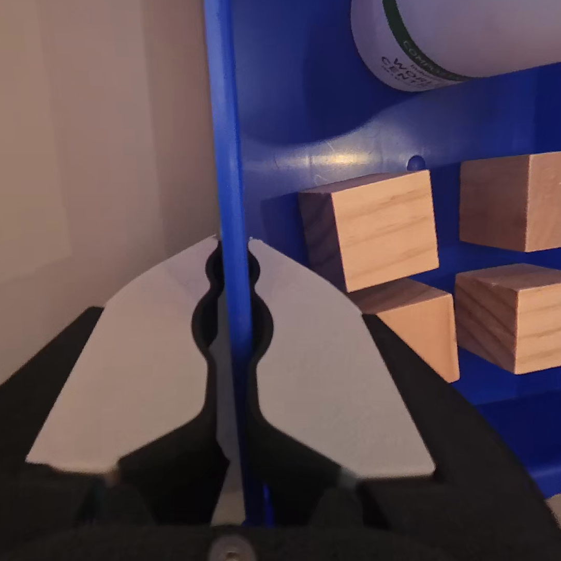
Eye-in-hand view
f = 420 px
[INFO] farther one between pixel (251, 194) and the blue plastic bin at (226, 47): pixel (251, 194)
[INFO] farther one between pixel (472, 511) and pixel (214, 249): pixel (214, 249)
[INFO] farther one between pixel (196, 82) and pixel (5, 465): pixel (196, 82)
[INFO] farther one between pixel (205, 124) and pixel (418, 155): pixel (418, 155)
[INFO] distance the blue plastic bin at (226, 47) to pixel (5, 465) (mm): 86
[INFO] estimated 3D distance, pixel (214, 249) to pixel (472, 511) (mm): 81
